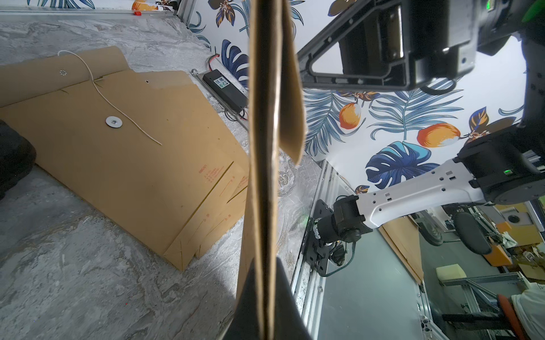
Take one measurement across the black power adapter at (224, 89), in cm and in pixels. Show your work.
True span: about 14.0 cm
Endpoints: (208, 72), (243, 108)
Span in the image = sqrt((243 - 208)^2 + (108 - 72)^2) = 50 px
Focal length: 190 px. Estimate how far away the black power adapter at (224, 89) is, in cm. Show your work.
Depth = focal length * true span / span in the image = 190 * 14.0 / 50 = 53.2 cm
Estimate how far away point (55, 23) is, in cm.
38.0
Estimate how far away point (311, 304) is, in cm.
41.9
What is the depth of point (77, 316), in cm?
22.5
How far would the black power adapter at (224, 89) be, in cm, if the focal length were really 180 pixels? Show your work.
Depth = focal length * true span / span in the image = 180 * 14.0 / 50 = 50.4 cm
